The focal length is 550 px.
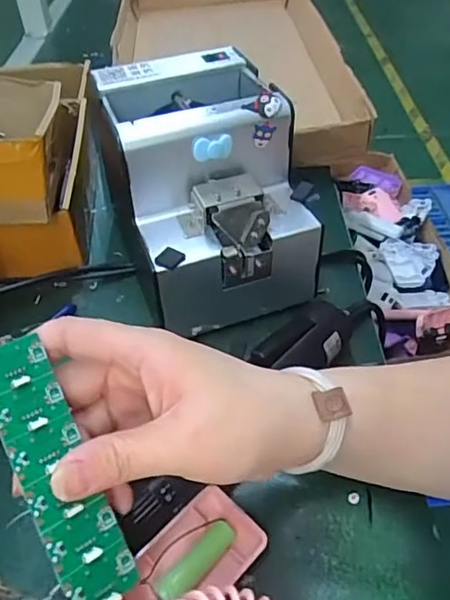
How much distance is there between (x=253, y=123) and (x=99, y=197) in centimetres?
21.6

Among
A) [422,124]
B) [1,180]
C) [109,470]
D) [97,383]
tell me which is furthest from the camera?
[422,124]

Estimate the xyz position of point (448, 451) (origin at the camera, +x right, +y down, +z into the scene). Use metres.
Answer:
(0.125, 0.084, 0.317)

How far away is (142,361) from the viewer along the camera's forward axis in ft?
0.826

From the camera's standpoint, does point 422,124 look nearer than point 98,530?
No

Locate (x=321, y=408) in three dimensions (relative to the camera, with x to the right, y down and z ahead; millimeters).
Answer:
(47, 52, 272)

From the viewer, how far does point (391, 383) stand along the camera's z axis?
0.309 meters

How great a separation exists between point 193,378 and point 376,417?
0.102 m

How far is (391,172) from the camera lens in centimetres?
103.5

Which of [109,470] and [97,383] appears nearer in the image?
[109,470]

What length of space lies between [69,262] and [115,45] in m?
0.374

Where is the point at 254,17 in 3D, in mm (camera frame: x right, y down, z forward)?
(55, -524, 976)

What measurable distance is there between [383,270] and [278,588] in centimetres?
62.4

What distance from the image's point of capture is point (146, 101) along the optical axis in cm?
41.7

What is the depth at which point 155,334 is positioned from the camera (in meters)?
0.264

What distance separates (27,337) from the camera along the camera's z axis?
0.249 metres

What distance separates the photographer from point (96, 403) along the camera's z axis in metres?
0.277

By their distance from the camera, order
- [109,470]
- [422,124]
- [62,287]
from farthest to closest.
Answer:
[422,124]
[62,287]
[109,470]

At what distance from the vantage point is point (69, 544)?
0.778 feet

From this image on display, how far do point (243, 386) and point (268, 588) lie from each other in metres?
0.122

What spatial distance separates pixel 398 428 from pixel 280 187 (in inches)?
7.79

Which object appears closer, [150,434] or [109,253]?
[150,434]

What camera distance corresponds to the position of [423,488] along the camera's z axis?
32.2 cm
